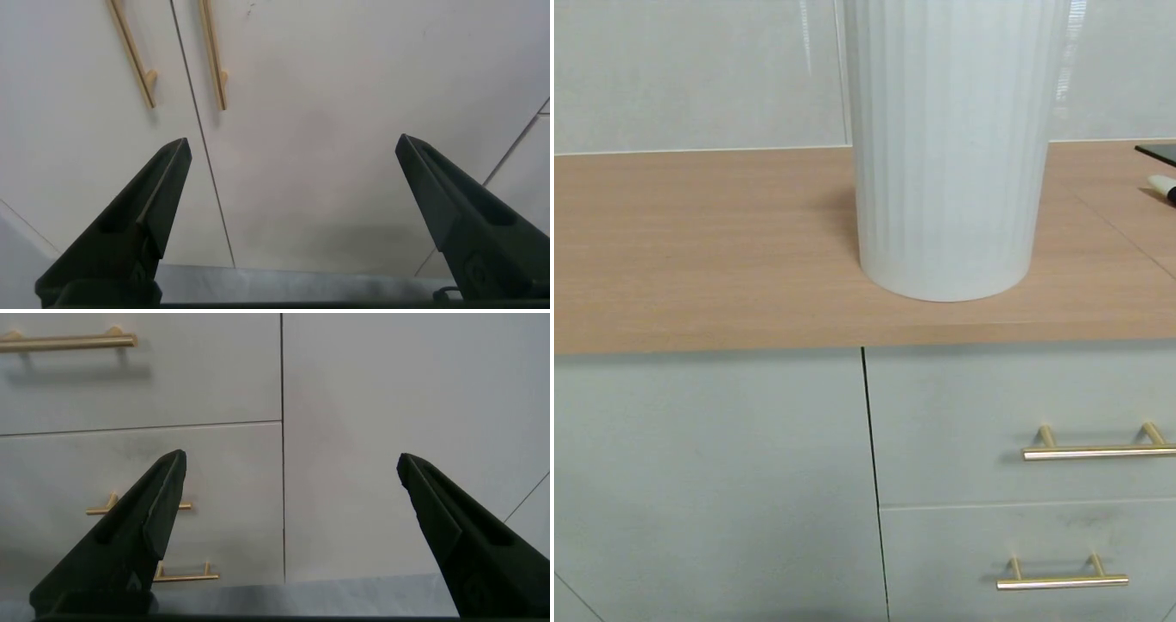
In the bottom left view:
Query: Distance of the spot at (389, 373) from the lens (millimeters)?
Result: About 301 mm.
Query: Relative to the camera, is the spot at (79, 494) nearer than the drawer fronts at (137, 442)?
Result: No
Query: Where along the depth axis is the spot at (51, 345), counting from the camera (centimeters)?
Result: Roughly 23.7 cm.
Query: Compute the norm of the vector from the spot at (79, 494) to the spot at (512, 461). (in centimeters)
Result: Somewhere around 63.8 cm.
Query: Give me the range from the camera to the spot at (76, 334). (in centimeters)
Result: It's roughly 25.6 cm from the lens.
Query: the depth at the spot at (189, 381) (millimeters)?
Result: It's 296 mm away.
